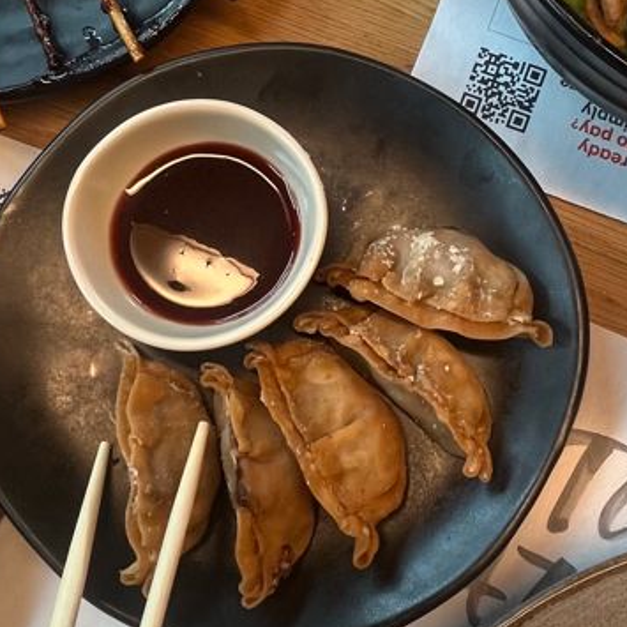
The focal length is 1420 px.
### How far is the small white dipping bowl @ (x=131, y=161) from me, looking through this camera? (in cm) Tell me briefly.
Roughly 44.6 cm from the viewpoint.

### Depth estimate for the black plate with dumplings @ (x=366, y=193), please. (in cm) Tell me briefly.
45.1 cm, roughly.

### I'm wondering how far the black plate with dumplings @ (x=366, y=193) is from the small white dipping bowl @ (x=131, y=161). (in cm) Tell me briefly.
About 7.4 cm, straight-line.

